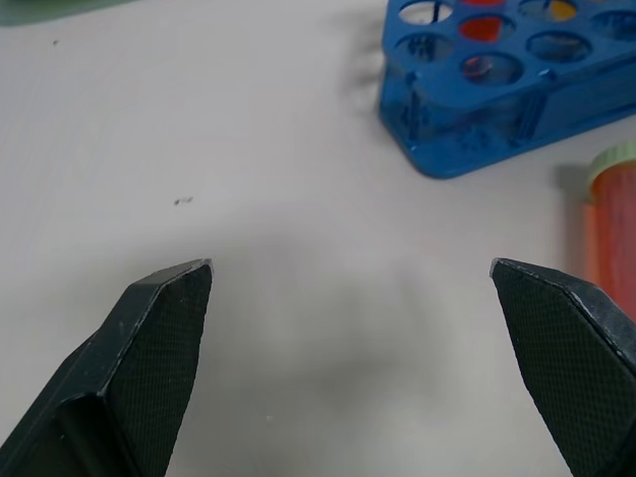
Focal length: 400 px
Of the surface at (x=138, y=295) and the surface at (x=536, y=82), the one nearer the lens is the surface at (x=138, y=295).
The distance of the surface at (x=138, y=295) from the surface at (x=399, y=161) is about 17.2 centimetres.
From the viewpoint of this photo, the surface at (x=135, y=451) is 6.2 centimetres away.
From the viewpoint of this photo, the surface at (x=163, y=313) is 7.3 centimetres away.
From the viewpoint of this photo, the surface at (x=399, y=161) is 21.8 centimetres away.
